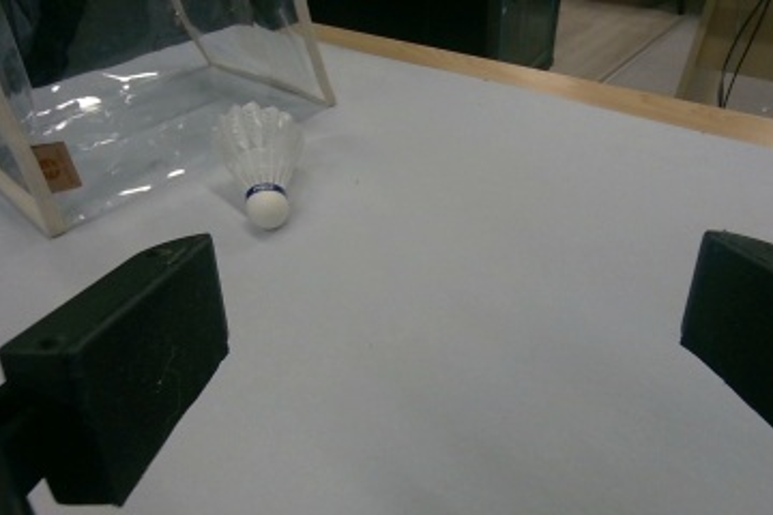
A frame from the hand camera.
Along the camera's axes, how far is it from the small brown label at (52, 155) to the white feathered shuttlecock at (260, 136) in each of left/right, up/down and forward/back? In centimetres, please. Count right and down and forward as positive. (12.7, -1.5, 1.4)
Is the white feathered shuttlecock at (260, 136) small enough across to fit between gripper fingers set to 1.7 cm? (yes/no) no
